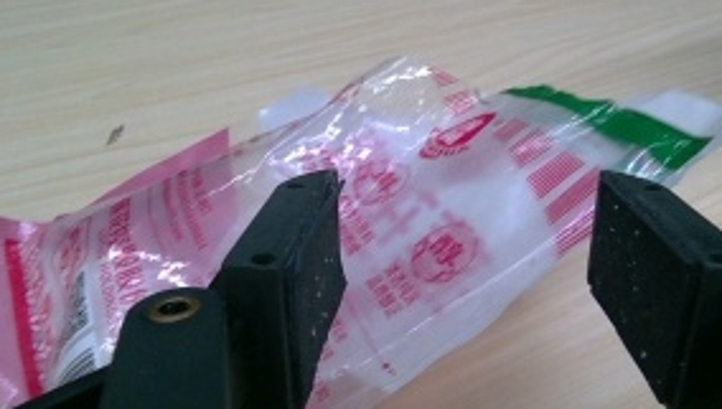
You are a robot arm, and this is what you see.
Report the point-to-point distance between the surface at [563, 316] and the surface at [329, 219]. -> ~14.0 cm
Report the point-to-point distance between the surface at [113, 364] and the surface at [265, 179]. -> ~11.9 cm
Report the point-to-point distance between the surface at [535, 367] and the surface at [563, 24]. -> ~25.9 cm
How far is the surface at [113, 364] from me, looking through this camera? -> ~6.5 cm
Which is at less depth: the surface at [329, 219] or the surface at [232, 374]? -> The surface at [232, 374]
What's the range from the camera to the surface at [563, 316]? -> ~20.5 cm
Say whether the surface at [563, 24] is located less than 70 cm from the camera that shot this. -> Yes
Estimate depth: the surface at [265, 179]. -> ~18.2 cm
